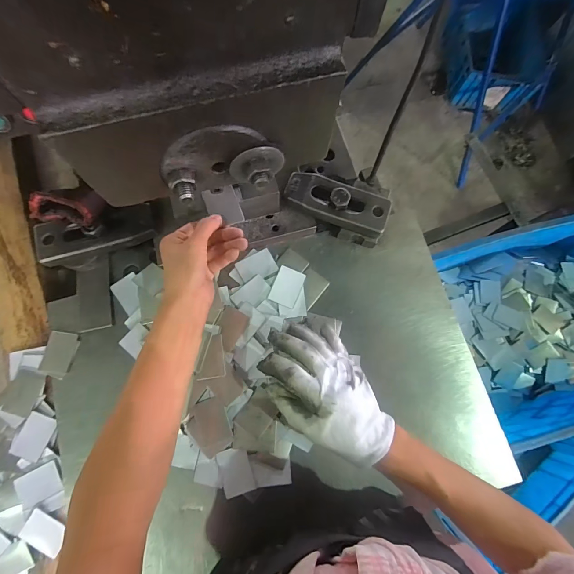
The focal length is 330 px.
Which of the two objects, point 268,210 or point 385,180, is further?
point 385,180

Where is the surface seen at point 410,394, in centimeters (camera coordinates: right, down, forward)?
(14.9, 13.0, 39.4)

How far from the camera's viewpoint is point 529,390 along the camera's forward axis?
61.0 centimetres

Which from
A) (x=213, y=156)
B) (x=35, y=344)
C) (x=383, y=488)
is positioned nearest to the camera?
(x=213, y=156)

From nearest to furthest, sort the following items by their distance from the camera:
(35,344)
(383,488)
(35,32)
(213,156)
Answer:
(35,32) < (213,156) < (383,488) < (35,344)

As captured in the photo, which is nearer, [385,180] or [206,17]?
[206,17]

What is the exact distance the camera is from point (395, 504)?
361mm

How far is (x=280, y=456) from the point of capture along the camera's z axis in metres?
0.366

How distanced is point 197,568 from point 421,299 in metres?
0.395

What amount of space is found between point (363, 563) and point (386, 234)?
0.350 metres

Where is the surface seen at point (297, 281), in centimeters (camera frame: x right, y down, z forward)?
(1.3, -0.6, 41.6)

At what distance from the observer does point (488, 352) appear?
23.76 inches

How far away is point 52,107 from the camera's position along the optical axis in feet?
0.531

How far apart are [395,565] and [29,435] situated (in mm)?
400

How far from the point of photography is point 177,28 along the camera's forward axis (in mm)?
145

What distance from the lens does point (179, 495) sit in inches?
14.30

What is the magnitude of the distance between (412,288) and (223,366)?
0.843 ft

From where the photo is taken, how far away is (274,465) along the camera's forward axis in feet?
1.197

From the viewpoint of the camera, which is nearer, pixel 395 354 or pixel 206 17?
pixel 206 17

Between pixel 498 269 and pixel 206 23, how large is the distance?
669 millimetres

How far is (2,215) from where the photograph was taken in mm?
445

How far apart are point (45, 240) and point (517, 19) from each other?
6.294ft

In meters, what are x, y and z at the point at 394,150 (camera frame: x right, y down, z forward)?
(0.431, -0.552, 1.315)
